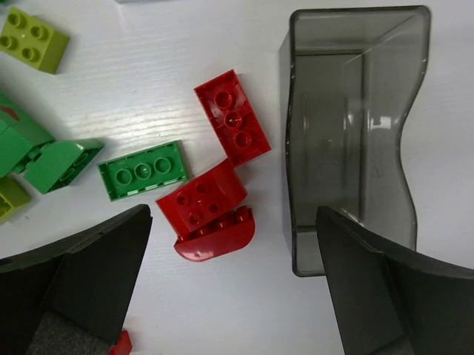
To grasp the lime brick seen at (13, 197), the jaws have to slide left.
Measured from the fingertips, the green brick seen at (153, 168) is 10.6 centimeters away.
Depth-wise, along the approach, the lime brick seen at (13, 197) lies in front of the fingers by 4.6 centimeters.
